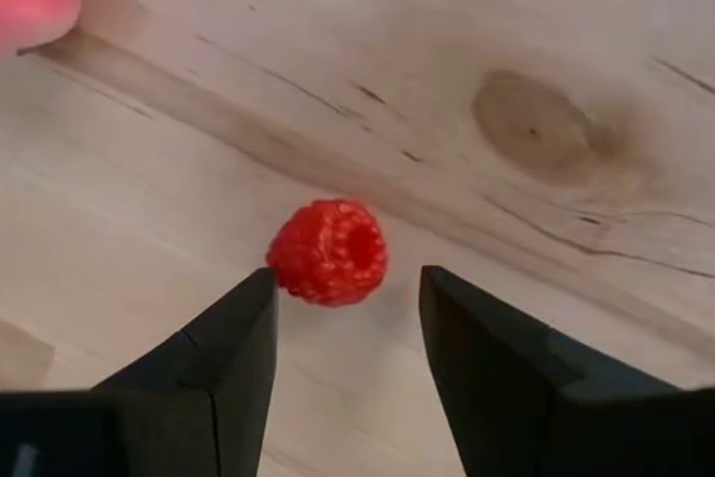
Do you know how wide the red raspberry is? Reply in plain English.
Maybe 24 millimetres.
